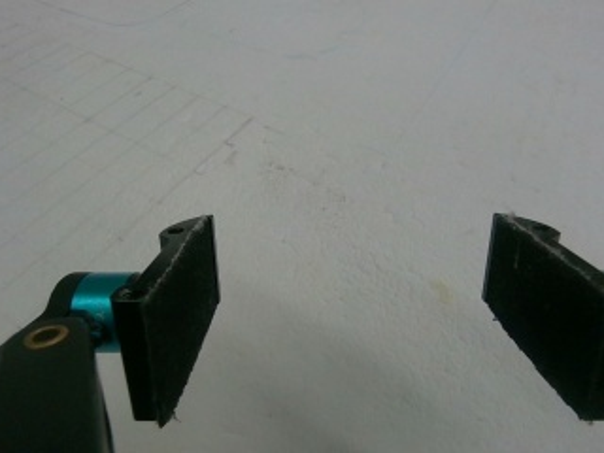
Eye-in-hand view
| the surface at 182,374 distance from lens (metres) | 0.08 |
| camera depth of the surface at 293,134 (metres) | 0.22 |
| distance from camera to the surface at 593,157 (metres) | 0.20 |
| the surface at 161,336 depth from viewpoint (metres) | 0.07 |
| the surface at 182,374 / the surface at 293,134 distance (metres) | 0.16 |
| depth reading for the surface at 165,63 (metres) | 0.26 |
| depth to the surface at 246,100 (metres) | 0.24 |
| the surface at 593,157 / the surface at 165,63 distance (metres) | 0.25 |
